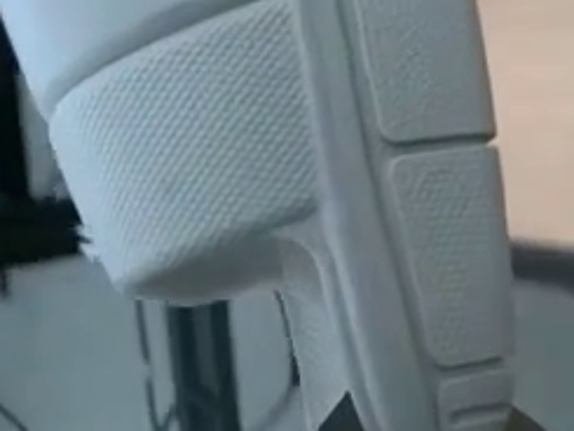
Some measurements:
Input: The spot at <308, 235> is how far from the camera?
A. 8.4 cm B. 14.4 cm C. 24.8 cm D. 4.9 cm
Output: A.
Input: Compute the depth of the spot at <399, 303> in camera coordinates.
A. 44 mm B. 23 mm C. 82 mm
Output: C.
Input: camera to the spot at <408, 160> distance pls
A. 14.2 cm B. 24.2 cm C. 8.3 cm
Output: C.
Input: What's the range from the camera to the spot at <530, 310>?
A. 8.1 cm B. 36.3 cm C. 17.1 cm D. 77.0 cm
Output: B.
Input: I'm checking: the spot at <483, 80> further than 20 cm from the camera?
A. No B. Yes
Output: A.
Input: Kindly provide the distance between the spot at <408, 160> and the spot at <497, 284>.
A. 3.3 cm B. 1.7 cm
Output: B.
